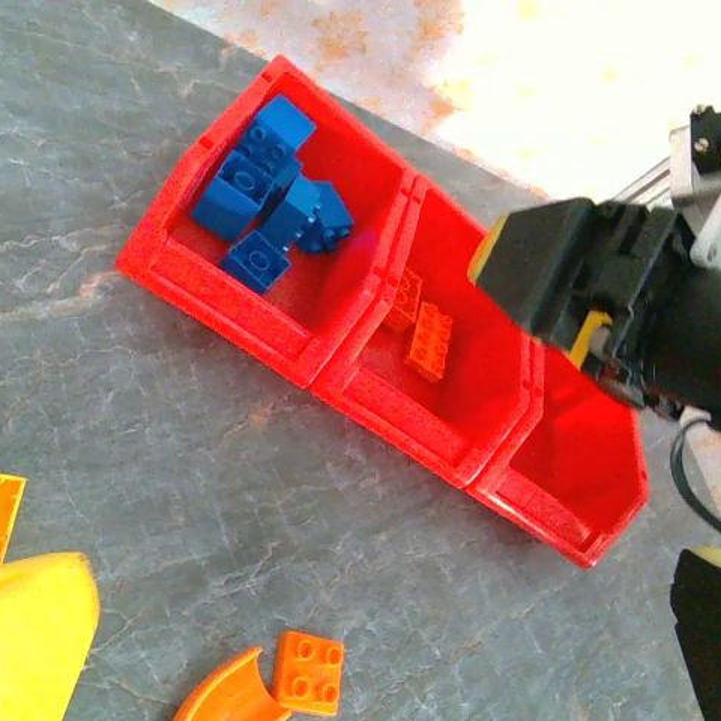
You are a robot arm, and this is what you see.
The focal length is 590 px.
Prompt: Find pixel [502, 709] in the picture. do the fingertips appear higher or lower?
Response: higher

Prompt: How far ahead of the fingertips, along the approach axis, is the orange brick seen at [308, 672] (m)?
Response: 0.115

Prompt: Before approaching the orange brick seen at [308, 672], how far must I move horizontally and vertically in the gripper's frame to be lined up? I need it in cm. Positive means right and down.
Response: [-3.3, 17.9]

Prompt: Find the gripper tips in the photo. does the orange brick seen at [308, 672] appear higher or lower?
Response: lower

